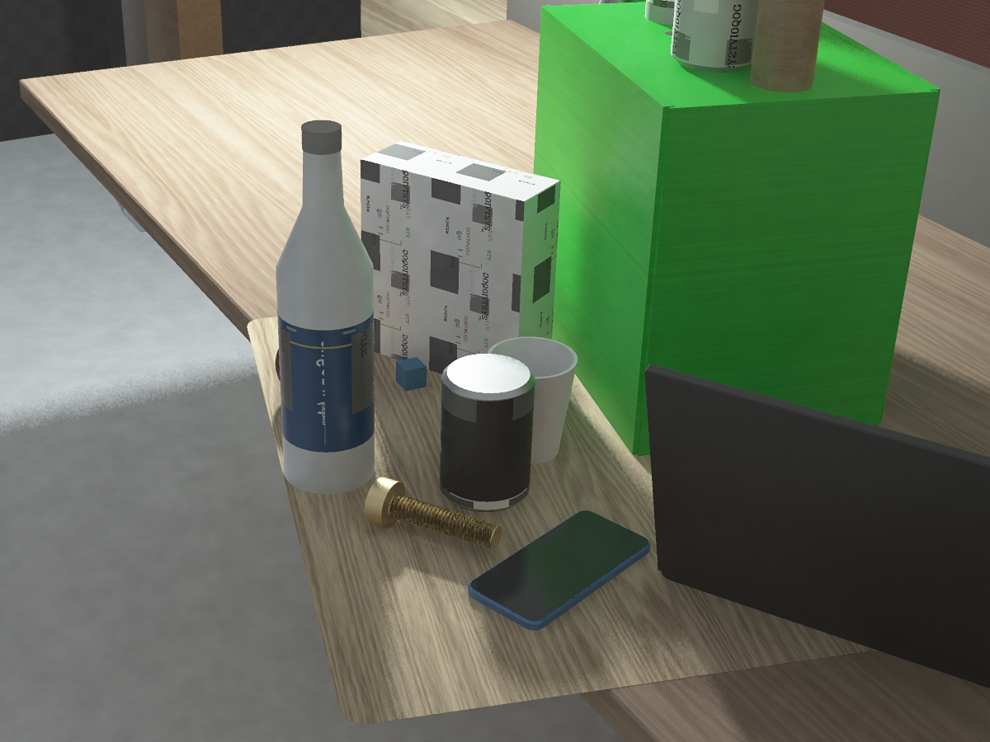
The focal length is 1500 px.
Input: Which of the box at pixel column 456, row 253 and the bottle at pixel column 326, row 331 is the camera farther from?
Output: The box.
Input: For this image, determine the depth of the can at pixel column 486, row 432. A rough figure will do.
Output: About 1.2 m.
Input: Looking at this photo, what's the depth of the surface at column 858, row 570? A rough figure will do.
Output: About 1.0 m.
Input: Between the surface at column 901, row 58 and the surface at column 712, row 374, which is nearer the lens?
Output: The surface at column 712, row 374.
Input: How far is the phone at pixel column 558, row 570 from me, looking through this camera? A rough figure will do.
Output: About 1.1 m.
